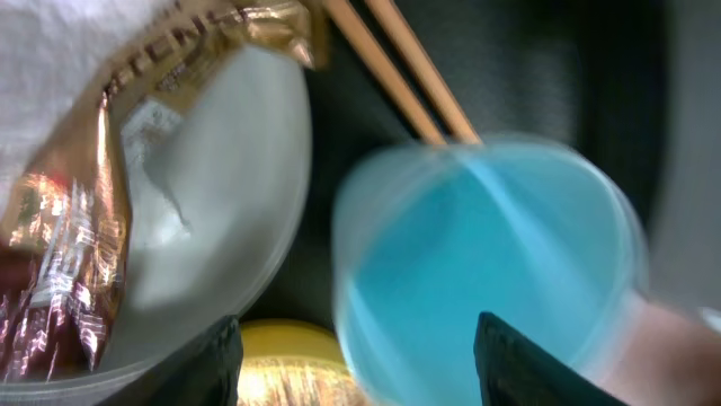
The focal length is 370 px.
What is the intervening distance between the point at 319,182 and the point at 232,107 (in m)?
0.046

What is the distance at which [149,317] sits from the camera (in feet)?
0.494

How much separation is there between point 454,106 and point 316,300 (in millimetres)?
107

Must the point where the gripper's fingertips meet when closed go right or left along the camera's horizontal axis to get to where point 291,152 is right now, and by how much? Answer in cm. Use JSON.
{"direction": "left", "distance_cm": 2.7}

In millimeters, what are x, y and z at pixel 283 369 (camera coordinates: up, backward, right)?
(-72, -159, -34)

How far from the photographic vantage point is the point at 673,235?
182 mm

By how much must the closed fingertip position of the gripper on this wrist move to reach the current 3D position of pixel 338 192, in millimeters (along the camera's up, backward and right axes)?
(39, -67, -9)

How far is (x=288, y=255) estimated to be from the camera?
164mm

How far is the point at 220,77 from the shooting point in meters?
0.138

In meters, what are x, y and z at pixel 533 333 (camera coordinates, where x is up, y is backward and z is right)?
(-0.039, -0.111, 0.052)

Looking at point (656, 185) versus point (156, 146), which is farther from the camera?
point (656, 185)

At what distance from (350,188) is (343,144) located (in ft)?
0.063

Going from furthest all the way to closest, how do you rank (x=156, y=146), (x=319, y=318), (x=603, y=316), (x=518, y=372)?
(x=319, y=318), (x=156, y=146), (x=603, y=316), (x=518, y=372)

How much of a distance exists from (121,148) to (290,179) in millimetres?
58

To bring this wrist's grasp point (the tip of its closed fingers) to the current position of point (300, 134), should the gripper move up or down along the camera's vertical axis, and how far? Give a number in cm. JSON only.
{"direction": "up", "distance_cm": 6.1}

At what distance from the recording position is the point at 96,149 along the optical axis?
11.1 centimetres

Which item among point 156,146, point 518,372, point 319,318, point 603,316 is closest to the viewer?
point 518,372

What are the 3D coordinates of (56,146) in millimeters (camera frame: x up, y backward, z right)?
(18, -110, -92)

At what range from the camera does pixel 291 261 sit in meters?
0.165

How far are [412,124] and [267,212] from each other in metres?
0.073

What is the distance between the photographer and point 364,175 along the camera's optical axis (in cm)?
16.1

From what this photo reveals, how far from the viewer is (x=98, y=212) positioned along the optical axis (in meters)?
0.116

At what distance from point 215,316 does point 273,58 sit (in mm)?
107

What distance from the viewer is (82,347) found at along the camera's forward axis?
0.422 feet

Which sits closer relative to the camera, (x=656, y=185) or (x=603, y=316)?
(x=603, y=316)

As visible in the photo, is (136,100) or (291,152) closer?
(136,100)

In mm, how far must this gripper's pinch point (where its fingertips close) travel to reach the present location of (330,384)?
82
